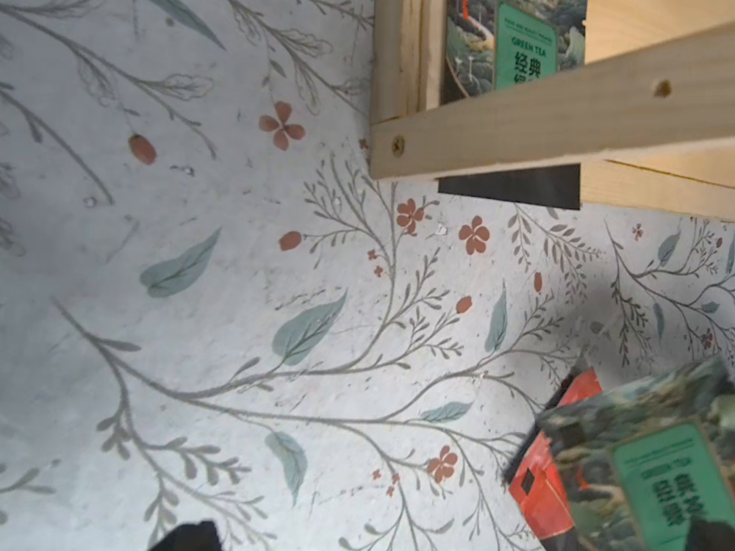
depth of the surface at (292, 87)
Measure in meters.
0.173 meters
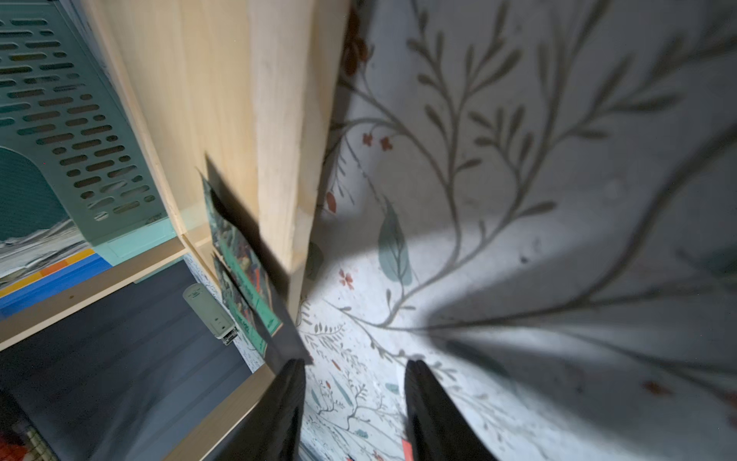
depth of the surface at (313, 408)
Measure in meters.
0.308 meters
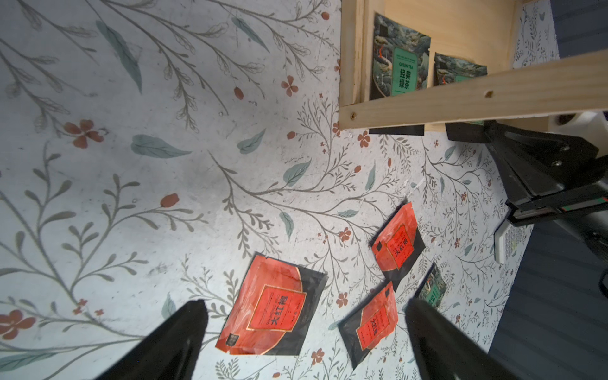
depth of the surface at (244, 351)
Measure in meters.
0.186 meters
